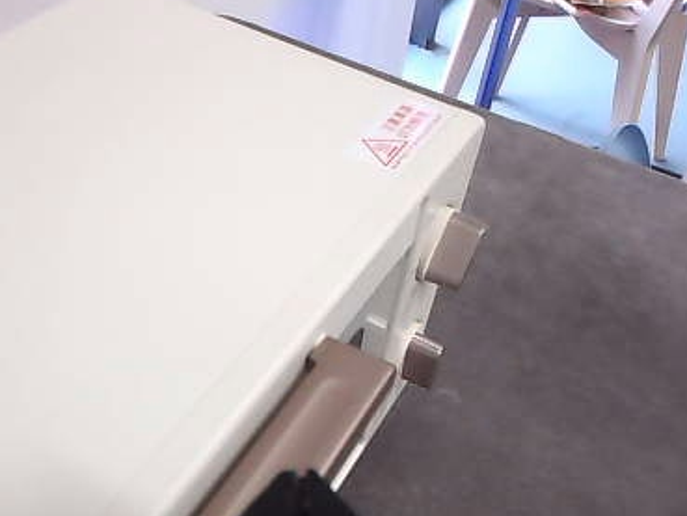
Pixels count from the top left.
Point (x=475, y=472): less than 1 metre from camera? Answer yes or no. Yes
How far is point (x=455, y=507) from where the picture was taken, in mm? ~462 millimetres
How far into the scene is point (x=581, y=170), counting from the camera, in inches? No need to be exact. ~29 inches
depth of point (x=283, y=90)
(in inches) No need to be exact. ~15 inches
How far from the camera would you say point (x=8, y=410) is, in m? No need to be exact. ~0.23 metres
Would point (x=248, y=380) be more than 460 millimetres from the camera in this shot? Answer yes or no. No
